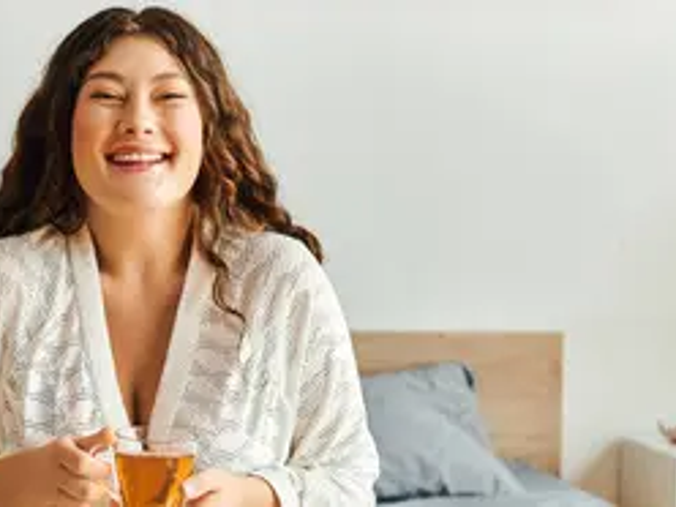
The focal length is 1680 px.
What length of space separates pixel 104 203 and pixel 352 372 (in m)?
0.28

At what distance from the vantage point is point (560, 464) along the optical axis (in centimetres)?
408

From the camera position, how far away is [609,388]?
13.6 ft

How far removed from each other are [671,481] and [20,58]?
1752 mm

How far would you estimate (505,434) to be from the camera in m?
4.03

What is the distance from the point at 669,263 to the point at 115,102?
288 centimetres

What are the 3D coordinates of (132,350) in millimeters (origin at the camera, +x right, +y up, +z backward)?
(-185, -87, -1501)

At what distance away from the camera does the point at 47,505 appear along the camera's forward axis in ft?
4.15

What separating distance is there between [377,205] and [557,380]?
1.96ft

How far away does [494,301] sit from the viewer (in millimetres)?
4064

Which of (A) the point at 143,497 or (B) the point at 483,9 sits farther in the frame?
(B) the point at 483,9

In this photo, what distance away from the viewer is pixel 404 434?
11.6 ft

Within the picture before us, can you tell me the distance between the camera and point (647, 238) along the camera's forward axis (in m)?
4.11

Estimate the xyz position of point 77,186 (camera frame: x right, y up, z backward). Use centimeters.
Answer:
(-24, 6, -151)

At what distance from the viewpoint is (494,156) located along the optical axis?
4030 mm

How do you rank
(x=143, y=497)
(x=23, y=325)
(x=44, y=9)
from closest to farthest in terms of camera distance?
(x=143, y=497)
(x=23, y=325)
(x=44, y=9)

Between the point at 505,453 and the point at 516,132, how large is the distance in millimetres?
766

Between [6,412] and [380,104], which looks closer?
[6,412]

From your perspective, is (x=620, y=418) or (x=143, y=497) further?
(x=620, y=418)

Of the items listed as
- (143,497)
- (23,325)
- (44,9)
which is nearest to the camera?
(143,497)

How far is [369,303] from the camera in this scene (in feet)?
13.2

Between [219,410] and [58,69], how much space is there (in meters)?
0.33

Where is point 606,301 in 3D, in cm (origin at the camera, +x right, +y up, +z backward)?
(65, -12, -411)
